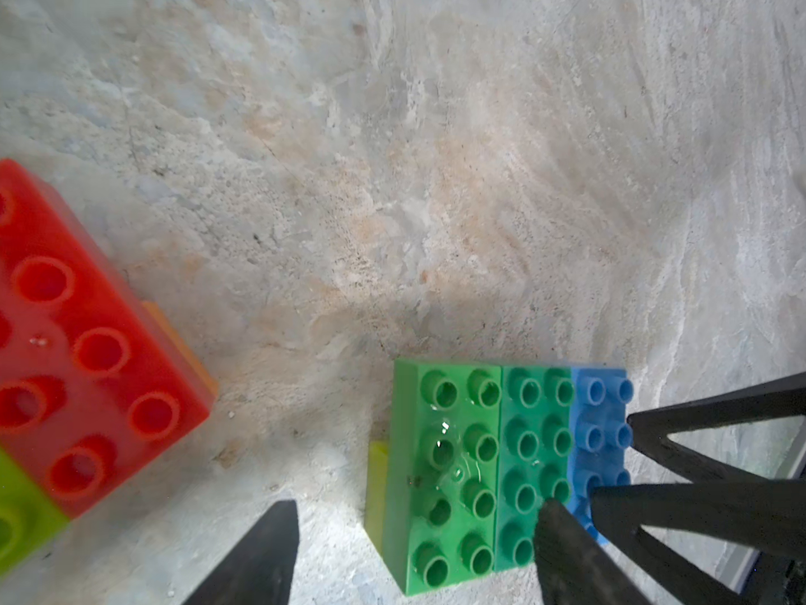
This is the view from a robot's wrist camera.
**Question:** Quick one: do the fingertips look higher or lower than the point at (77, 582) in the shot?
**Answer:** higher

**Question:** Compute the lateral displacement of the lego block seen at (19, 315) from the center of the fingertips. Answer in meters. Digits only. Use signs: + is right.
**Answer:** -0.076

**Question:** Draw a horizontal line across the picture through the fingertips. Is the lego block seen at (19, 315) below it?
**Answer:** no

